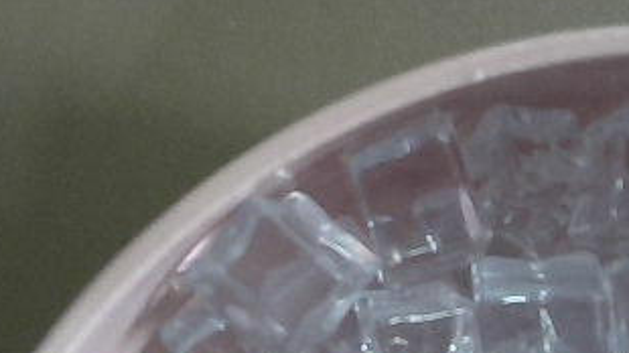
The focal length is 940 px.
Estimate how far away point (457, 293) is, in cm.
17.0
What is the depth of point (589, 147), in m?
0.17
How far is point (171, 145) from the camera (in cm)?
21.3
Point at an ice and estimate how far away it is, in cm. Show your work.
Position in the image: (542, 309)
Edges: (479, 328), (609, 322)
Size in pixels = sqrt((609 - 479)**2 + (328 - 322)**2) = 130 px
Actual size ~ 2.3 cm
Depth = focal length * actual size / size in pixels = 940 * 2.3 / 130 = 16.6 cm
